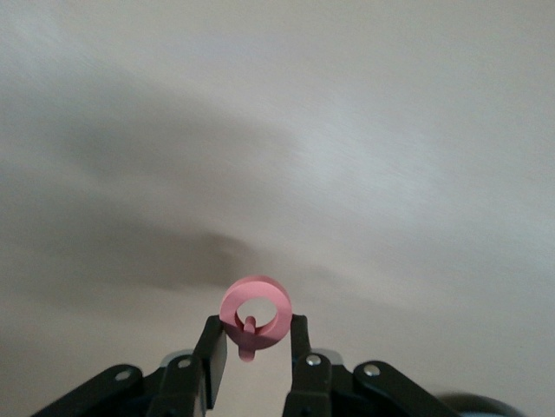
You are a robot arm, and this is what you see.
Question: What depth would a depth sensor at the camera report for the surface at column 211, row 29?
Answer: Roughly 0.190 m from the viewpoint.

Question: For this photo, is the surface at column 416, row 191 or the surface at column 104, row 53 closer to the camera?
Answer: It looks like the surface at column 104, row 53 is nearer.

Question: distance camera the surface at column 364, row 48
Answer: Roughly 0.200 m from the viewpoint.

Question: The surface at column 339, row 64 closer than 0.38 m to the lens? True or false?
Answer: True.

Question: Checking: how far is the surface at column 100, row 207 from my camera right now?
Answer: Around 0.203 m.

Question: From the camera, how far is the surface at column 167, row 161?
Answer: 0.202 m, roughly.

